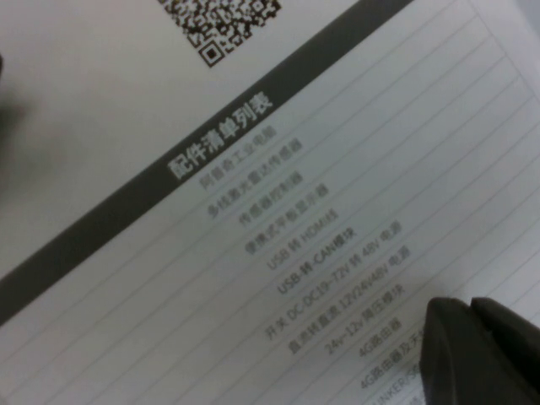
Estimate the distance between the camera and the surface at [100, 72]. It's roughly 4.6 in from the lens.
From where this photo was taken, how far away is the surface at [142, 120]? I'd estimate 4.6 in.
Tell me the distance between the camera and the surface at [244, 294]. Roughly 4.7 in from the viewpoint.
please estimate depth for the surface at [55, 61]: Roughly 4.6 in from the viewpoint.
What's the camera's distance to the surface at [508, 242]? About 5.2 in from the camera.
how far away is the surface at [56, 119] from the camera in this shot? That's 4.5 in.
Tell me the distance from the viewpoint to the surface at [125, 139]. I'd say 4.6 in.
